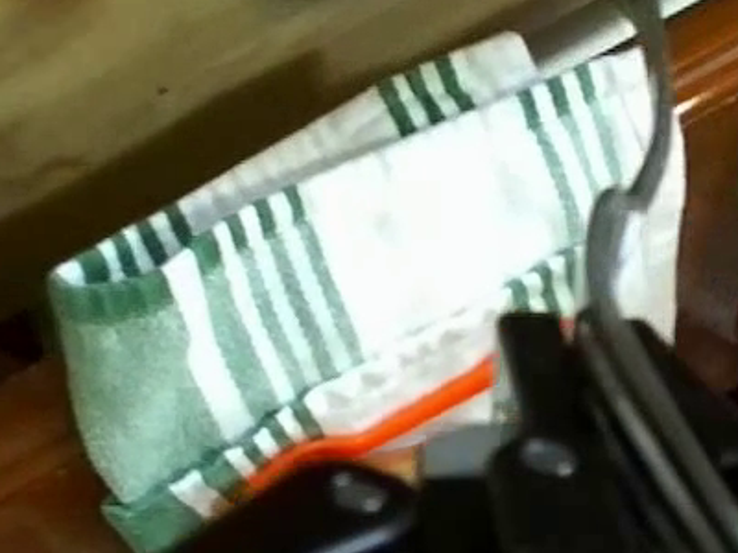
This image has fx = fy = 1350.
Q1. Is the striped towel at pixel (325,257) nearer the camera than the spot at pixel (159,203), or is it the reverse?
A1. the striped towel at pixel (325,257)

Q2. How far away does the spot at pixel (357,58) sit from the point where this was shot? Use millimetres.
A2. 629 mm

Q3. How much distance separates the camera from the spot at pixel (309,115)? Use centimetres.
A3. 64.2 cm

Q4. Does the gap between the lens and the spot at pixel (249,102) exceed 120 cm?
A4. no

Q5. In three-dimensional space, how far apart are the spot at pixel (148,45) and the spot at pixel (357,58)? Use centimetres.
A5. 10.9 cm

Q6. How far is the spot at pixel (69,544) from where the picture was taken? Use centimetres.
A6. 51.6 cm

